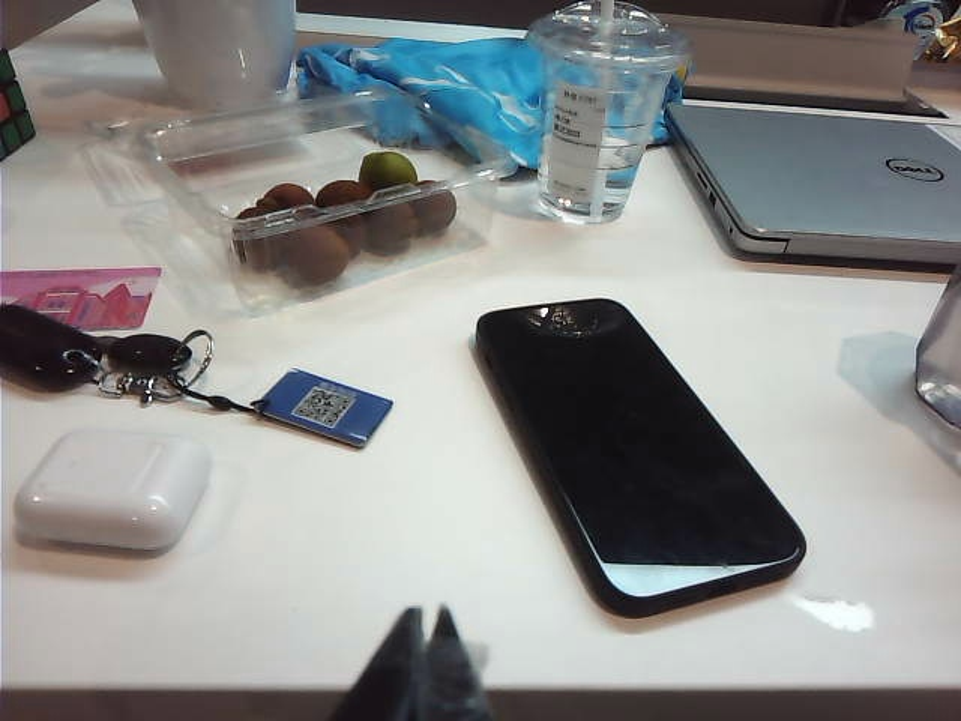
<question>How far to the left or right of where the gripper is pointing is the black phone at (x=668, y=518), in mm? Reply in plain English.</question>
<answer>Lining my fingers up with the black phone at (x=668, y=518) takes a sideways move of 71 millimetres right.</answer>
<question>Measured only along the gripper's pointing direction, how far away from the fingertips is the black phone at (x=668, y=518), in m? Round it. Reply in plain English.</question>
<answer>The along-axis distance from the fingertips to the black phone at (x=668, y=518) works out to 0.12 metres.</answer>
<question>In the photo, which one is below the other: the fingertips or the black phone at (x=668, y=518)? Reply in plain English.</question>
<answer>The fingertips appear below the black phone at (x=668, y=518) in the photo.</answer>
